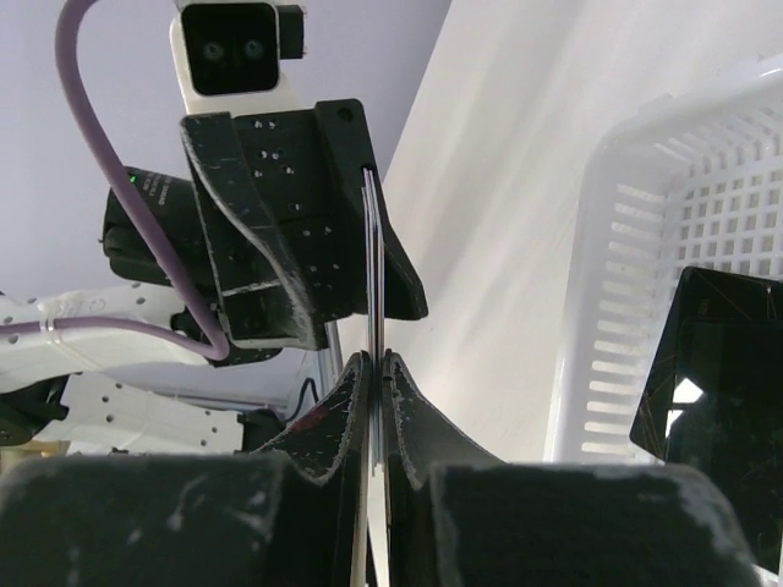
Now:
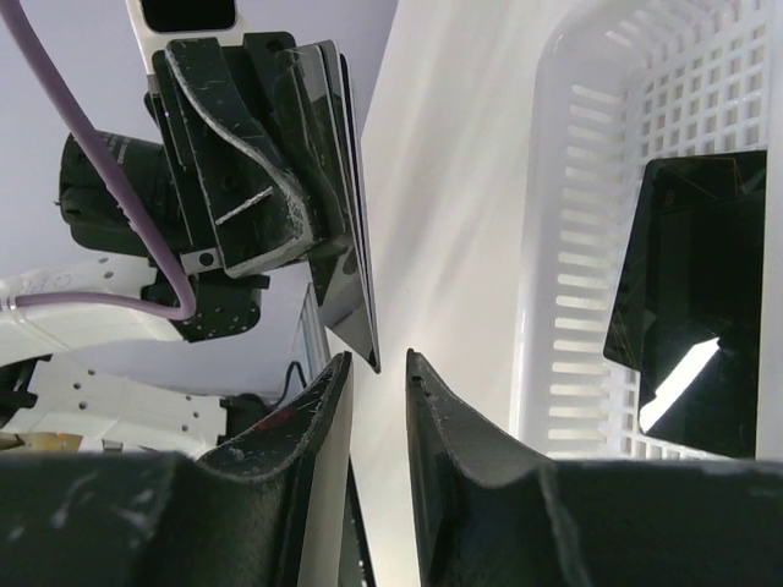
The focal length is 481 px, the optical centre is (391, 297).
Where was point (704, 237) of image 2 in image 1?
[734, 352]
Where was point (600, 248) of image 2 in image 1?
[631, 337]
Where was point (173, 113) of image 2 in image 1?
moved
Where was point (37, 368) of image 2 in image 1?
[69, 381]
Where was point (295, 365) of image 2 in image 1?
[309, 381]
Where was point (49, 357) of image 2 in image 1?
[81, 373]
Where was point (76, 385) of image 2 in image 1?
[104, 399]
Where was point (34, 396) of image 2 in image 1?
[66, 409]
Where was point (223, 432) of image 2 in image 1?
[239, 447]
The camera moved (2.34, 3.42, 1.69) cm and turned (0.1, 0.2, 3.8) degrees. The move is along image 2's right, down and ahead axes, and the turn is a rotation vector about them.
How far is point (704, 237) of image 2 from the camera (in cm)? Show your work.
Match in image 1: (734, 352)
Lens distortion: small
Without the rotation = (734, 352) rotated by (-0.1, -0.2, -3.8) degrees = (734, 330)
Shift in y = 330 - 237 = 93 px
Pixels from centre = 330 - 297 = 33 px
Depth = (focal length · move down - pixels from centre · move ahead) / shift = (481 · 3.42 - 33 · 1.69) / 93 = (1645.02 - 55.77) / 93 = 1589.25 / 93 = 17.1 cm
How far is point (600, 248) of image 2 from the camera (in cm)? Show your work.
Match in image 1: (631, 337)
Lens distortion: small
Without the rotation = (631, 337) rotated by (-0.1, -0.2, -3.8) degrees = (631, 322)
Shift in y = 322 - 248 = 74 px
Pixels from centre = 322 - 297 = 25 px
Depth = (focal length · move down - pixels from centre · move ahead) / shift = (481 · 3.42 - 25 · 1.69) / 74 = (1645.02 - 42.25) / 74 = 1602.77 / 74 = 21.7 cm
